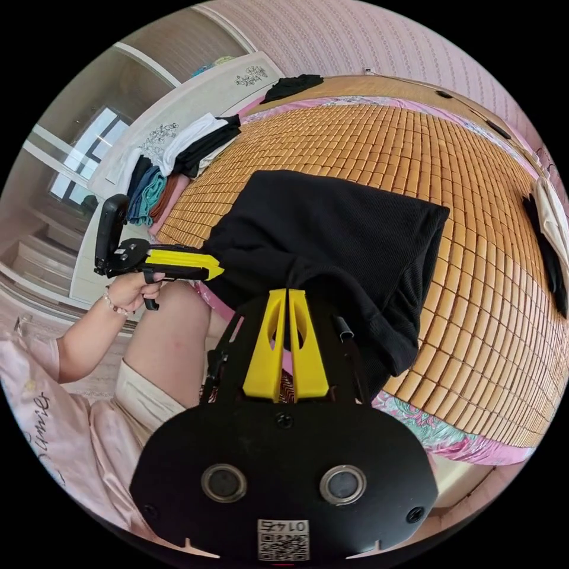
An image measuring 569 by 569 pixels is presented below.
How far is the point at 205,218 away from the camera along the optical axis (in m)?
0.40

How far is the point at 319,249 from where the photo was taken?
214 mm

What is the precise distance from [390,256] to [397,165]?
0.775 feet

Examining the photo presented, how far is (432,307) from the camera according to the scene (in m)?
0.16

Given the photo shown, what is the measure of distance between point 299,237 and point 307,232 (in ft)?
0.04

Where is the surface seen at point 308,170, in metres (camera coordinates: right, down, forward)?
(0.049, -0.264, 0.308)

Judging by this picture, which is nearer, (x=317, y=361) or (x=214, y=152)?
(x=317, y=361)

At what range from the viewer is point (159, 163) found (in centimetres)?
44.4

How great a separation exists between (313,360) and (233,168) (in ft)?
1.98

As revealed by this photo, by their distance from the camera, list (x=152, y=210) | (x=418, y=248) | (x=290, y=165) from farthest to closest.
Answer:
1. (x=152, y=210)
2. (x=290, y=165)
3. (x=418, y=248)

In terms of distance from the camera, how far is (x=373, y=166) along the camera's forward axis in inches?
9.73

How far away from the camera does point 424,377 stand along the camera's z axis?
143 millimetres

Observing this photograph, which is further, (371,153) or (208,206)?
(208,206)

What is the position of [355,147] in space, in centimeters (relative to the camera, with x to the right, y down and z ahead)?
(16.0, -33.0, 27.8)

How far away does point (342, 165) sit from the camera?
27.9cm

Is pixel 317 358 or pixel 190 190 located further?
pixel 190 190

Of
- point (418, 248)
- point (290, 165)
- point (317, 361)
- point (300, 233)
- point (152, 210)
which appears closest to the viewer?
point (317, 361)

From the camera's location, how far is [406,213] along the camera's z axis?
0.551ft

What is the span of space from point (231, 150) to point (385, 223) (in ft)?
2.29

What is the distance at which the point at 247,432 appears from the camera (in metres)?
0.04

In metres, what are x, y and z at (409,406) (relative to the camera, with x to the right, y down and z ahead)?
(0.154, 0.145, 0.141)

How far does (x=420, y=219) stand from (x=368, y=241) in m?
0.08

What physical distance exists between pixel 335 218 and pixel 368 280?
9.8 cm
